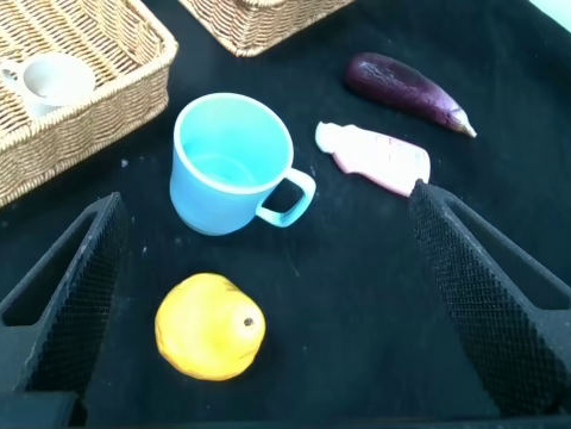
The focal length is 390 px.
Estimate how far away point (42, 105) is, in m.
0.284
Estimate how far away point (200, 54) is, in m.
0.408
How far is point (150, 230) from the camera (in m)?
0.312
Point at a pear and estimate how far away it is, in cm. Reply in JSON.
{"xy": [208, 325], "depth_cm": 22.9}
